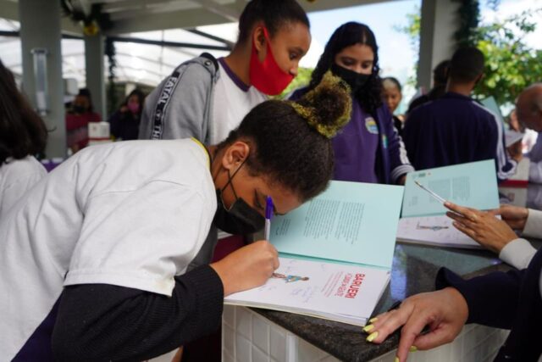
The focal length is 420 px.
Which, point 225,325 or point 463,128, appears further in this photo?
point 463,128

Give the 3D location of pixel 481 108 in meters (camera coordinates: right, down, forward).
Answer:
(1.18, -0.40, 2.35)

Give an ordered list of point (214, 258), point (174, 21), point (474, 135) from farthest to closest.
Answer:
1. point (174, 21)
2. point (474, 135)
3. point (214, 258)

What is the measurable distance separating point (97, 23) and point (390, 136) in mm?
8811

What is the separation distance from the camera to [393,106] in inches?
143

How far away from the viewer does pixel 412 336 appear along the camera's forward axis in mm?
716

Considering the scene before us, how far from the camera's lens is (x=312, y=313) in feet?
2.45

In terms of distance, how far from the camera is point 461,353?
97 centimetres

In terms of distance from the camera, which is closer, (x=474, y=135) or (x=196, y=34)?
(x=474, y=135)

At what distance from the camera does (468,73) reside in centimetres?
240

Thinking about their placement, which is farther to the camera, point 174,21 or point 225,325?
point 174,21

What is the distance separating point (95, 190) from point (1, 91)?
75cm

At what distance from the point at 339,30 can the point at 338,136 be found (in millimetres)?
450

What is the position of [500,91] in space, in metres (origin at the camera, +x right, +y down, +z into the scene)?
(2.80, -1.09, 5.11)

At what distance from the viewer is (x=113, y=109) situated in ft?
31.6

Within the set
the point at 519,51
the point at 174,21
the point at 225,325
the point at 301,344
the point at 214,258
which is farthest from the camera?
the point at 174,21

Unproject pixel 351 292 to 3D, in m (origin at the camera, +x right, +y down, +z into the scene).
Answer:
(0.16, 0.22, 0.84)

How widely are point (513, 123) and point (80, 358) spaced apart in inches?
183

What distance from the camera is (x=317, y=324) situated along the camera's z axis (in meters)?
0.73

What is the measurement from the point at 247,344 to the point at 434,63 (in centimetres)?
547

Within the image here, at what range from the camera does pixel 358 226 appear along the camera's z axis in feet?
3.52

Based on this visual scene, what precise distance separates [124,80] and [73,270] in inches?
420

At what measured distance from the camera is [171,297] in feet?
2.31
